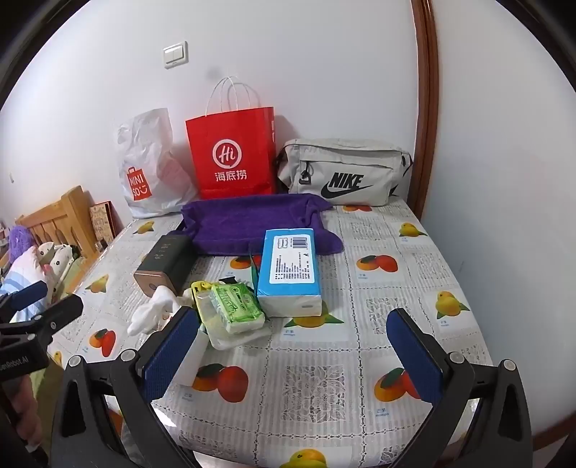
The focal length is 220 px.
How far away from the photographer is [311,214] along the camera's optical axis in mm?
505

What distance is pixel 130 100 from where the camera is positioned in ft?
1.693

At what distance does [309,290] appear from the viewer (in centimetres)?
30.0

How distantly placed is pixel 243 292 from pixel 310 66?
0.647 metres

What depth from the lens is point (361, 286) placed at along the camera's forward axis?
0.370 m

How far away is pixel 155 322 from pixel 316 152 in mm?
531

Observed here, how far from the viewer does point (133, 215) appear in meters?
0.611

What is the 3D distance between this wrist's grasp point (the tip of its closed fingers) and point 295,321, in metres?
0.207

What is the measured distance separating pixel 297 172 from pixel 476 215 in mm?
507

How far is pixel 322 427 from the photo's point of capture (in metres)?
0.193

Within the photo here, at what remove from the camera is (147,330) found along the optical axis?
0.887ft

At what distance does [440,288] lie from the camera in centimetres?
34.6

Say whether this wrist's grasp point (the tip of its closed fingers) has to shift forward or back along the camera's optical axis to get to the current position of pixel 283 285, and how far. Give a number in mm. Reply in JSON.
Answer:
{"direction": "forward", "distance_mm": 177}

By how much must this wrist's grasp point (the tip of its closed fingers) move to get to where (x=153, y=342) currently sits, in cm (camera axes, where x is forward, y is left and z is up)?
(-5.9, 5.7, -0.3)

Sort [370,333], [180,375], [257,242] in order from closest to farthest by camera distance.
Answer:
[180,375]
[370,333]
[257,242]

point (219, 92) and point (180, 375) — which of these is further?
point (219, 92)

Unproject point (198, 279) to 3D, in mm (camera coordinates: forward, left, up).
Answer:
(399, 183, -67)

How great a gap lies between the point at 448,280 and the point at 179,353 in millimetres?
461

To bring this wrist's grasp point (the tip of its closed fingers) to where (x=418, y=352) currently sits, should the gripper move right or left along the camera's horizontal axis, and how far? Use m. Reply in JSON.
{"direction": "right", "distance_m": 0.050}

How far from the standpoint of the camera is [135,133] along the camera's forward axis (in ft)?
1.420

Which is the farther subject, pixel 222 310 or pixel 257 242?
pixel 257 242

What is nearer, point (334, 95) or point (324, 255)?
point (324, 255)

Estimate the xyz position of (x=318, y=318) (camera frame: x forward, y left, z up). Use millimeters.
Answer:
(324, -40, -111)

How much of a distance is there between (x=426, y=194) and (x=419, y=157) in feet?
0.441

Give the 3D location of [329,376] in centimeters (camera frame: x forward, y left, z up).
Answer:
(24.8, -4.7, -16.9)

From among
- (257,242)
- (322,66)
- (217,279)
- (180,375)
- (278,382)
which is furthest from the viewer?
(322,66)

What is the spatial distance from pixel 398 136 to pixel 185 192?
71.1cm
